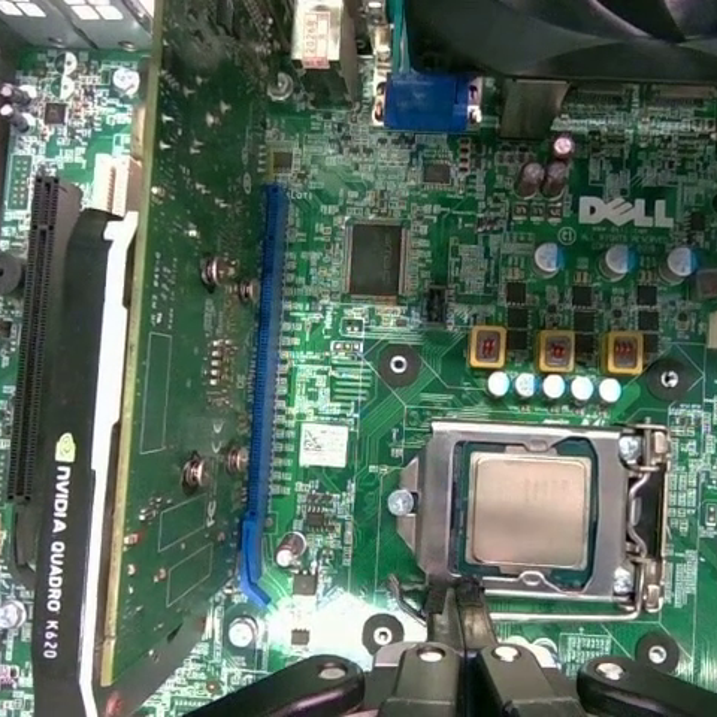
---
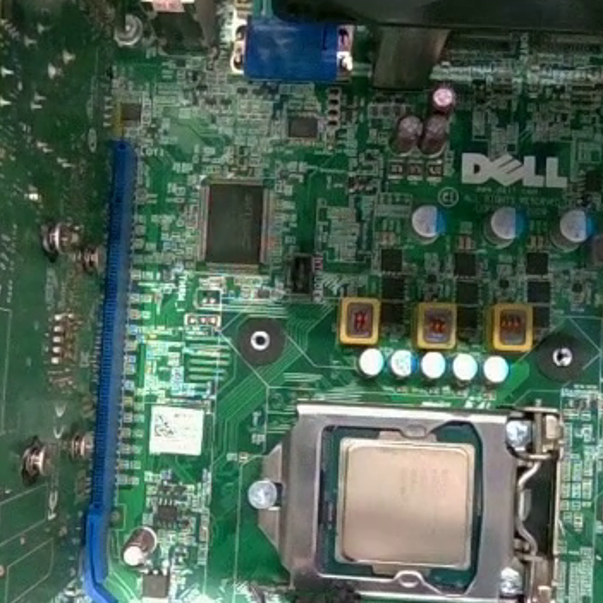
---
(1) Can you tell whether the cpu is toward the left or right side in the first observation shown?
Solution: right
